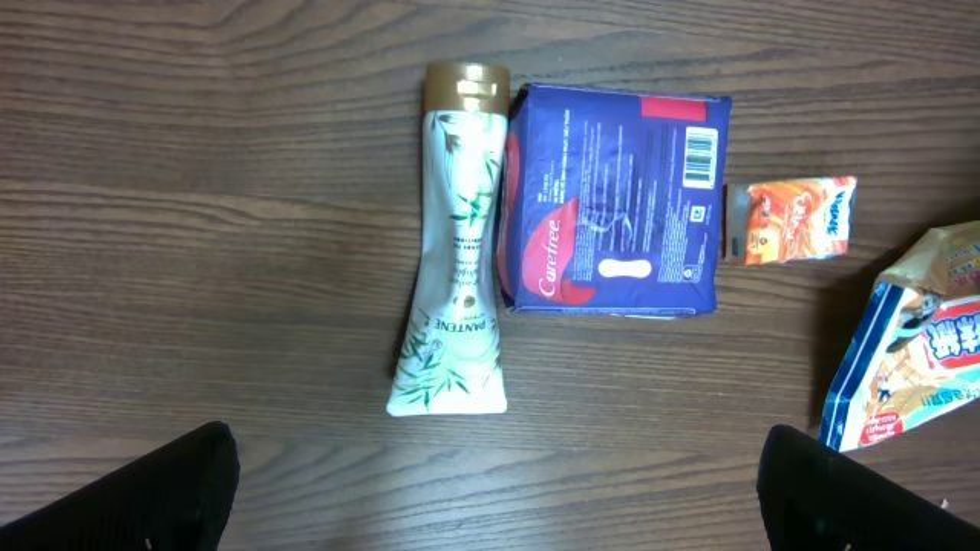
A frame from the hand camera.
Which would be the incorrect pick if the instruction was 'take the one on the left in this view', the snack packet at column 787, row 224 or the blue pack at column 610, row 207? The snack packet
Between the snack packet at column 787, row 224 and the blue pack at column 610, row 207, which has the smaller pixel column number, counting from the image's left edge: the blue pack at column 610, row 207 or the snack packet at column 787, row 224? The blue pack
